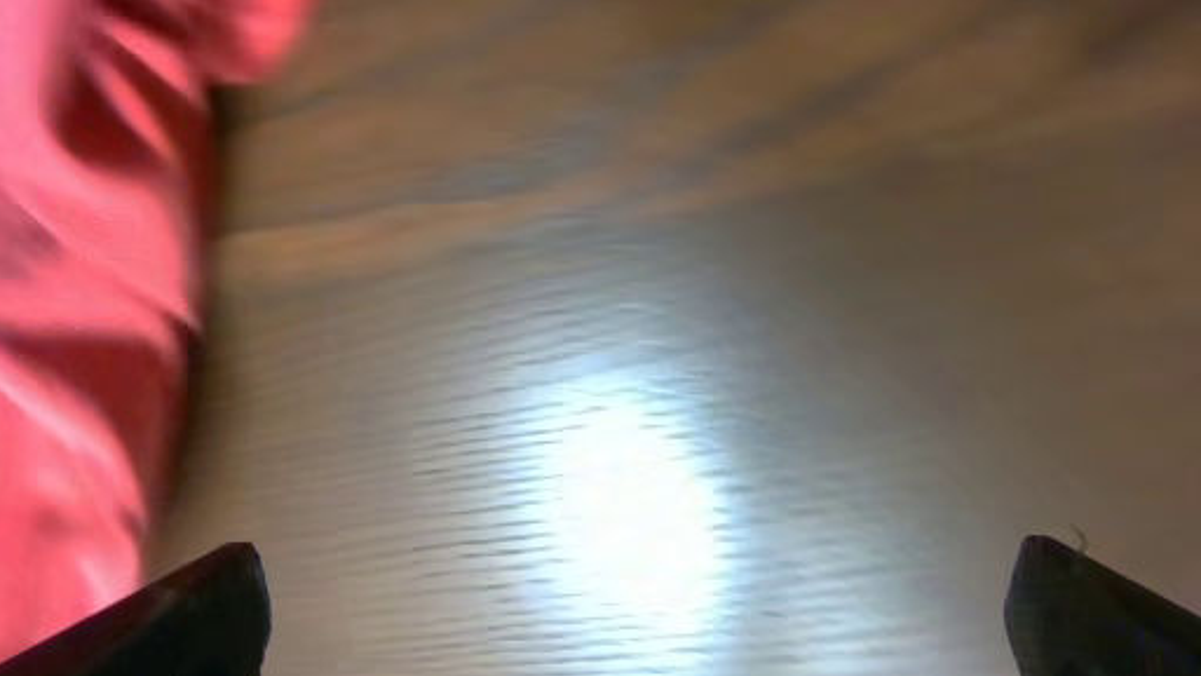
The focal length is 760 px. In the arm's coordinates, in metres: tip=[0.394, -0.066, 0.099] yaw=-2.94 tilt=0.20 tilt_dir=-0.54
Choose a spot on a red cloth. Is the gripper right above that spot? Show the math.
Red cloth: pixel (78, 8)
Spot straight below the gripper: (694, 333)
Error right in the picture ~ -0.167 m
Error up in the picture ~ 0.082 m
Picture right, in the arm's axes = (cos(yaw), sin(yaw)) = (cos(-2.94), sin(-2.94)) = (-0.980, -0.200)
Picture up, in the arm's axes = (-sin(yaw), cos(yaw)) = (0.200, -0.980)
Move = error right * picture right + error up * picture up = -0.167 * (-0.980, -0.200) + 0.082 * (0.200, -0.980) = (0.180, -0.047) m
Target = tip + move = (0.394, -0.066) + (0.180, -0.047) = (0.574, -0.113) m
Length of the move = sqrt(0.180**2 + (-0.047)**2) = 0.186 m
Lined up (within 0.02 m)? 0.186 >= 0.02, so no
